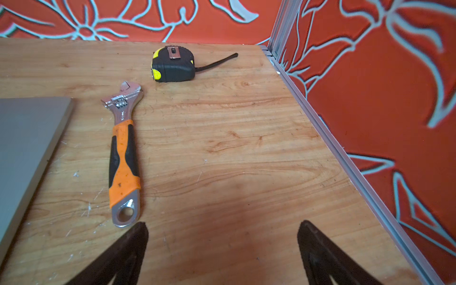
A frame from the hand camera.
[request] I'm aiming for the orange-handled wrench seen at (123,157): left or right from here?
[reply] left
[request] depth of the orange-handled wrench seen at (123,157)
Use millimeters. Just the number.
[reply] 178
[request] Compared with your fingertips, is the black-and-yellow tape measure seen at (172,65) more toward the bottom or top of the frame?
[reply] top
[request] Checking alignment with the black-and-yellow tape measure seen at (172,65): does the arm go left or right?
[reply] left
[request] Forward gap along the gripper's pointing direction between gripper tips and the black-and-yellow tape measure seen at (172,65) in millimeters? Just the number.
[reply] 226
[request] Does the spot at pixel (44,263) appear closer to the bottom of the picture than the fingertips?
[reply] yes
